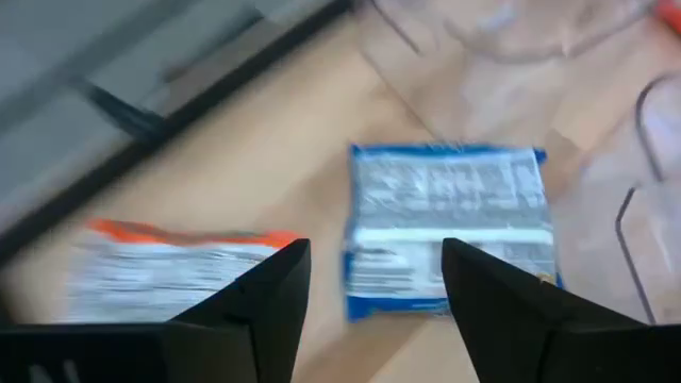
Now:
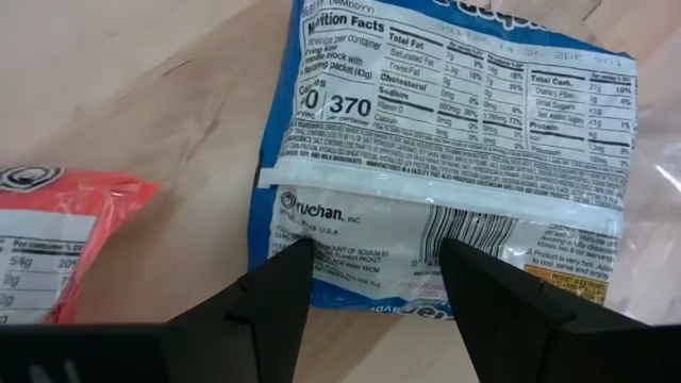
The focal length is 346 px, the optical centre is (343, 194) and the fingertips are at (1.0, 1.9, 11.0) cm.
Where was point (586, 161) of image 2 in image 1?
[516, 206]
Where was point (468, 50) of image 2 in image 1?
[438, 166]
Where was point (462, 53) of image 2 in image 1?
[435, 168]
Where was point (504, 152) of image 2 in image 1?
[467, 210]
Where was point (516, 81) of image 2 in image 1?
[468, 175]
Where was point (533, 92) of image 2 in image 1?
[479, 178]
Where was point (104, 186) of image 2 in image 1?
[282, 236]
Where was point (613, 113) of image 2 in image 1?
[526, 179]
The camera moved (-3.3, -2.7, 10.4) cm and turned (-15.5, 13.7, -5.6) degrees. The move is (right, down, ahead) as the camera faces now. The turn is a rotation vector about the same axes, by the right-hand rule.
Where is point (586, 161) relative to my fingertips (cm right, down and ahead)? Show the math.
In image 1: (516, 206)
Lens distortion: small
Without the rotation = (516, 206) rotated by (15.5, -13.7, 5.6) degrees = (427, 126)
Disparity in x = 427 - 586 = -159 px
Pixels from centre = 427 - 343 = 84 px
Depth = (focal length * move right - pixels from centre * move ahead) / disparity = (346 * (-3.3) - 84 * 10.4) / (-159) = (-1141.8 - 873.6) / (-159) = -2015.4 / (-159) = 12.7 cm
Right of the camera: about 9.1 cm
Down from the camera: about -1.2 cm
From the fingertips = (right, down, depth) - fingertips = (9.1, -1.2, 12.7) - (1.0, 1.9, 11.0) = (8.1, -3.1, 1.7) cm
Would closing now pinch that exact spot? no
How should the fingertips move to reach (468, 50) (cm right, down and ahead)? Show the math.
In image 1: (438, 166)
Lens distortion: small
Without the rotation = (438, 166) rotated by (15.5, -13.7, 5.6) degrees = (362, 76)
Disparity in x = 362 - 468 = -106 px
Pixels from centre = 362 - 343 = 19 px
Depth = (focal length * move right - pixels from centre * move ahead) / disparity = (346 * (-3.3) - 19 * 10.4) / (-106) = (-1141.8 - 197.6) / (-106) = -1339.4 / (-106) = 12.6 cm
Right of the camera = (x - centre x) * depth / focal length = (468 - 343) * 12.6 / 346 = 4.6 cm
Down from the camera = (y - centre y) * depth / focal length = (50 - 194) * 12.6 / 346 = -5.2 cm
From the fingertips = (right, down, depth) - fingertips = (4.6, -5.2, 12.6) - (1.0, 1.9, 11.0) = (3.6, -7.1, 1.6) cm
Would closing now pinch that exact spot? no
